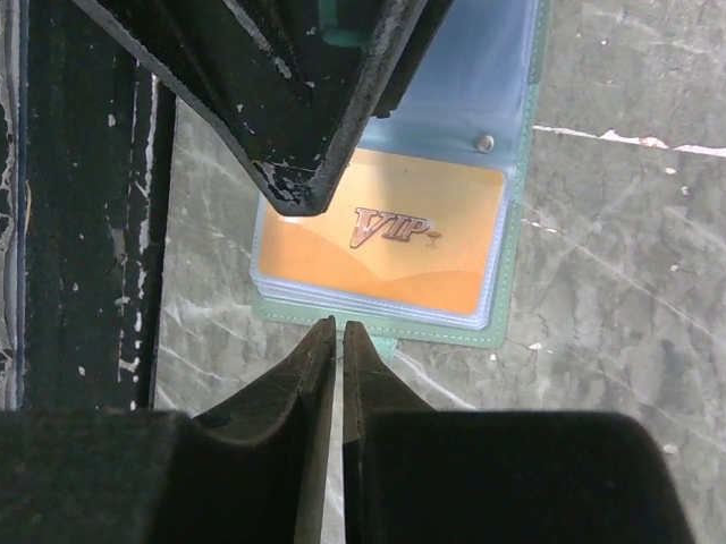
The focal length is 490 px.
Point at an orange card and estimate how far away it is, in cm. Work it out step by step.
Location: (396, 246)
Opposite edges: (365, 295), (393, 155)
Apparent span = sqrt((393 - 365)^2 + (295 - 155)^2) = 143 px
Real span ≈ 5.4 cm
Depth = focal length * real span / apparent span = 490 * 5.4 / 143 = 18.5 cm
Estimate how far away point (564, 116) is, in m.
0.180
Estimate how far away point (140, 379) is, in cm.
23.1
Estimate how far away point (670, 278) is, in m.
0.185
